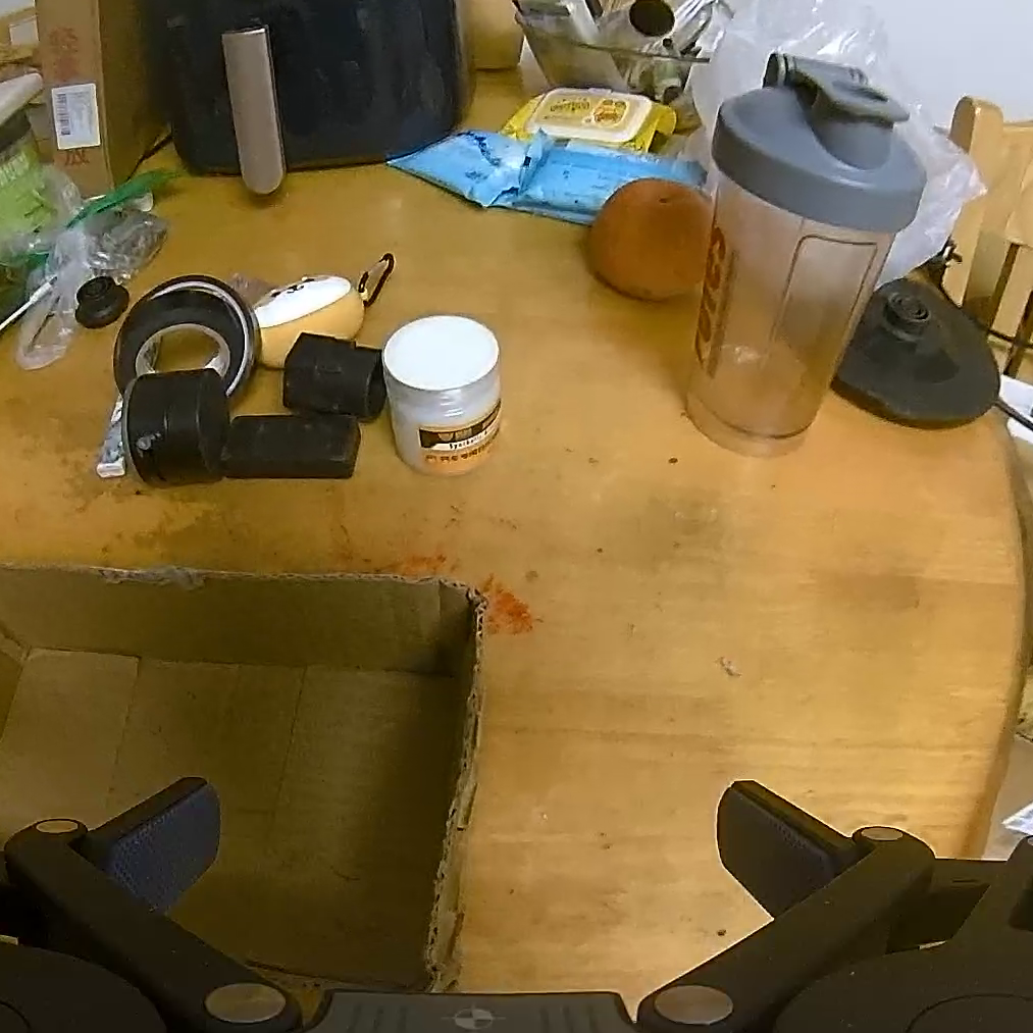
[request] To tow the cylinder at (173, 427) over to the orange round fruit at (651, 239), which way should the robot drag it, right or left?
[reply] right
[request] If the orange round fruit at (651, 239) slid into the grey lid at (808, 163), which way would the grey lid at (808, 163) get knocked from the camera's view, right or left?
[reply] right
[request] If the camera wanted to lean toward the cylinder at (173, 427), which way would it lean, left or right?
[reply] left
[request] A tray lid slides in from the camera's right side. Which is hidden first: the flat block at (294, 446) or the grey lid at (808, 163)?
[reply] the grey lid
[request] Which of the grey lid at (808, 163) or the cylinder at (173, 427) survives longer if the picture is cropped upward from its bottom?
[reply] the grey lid
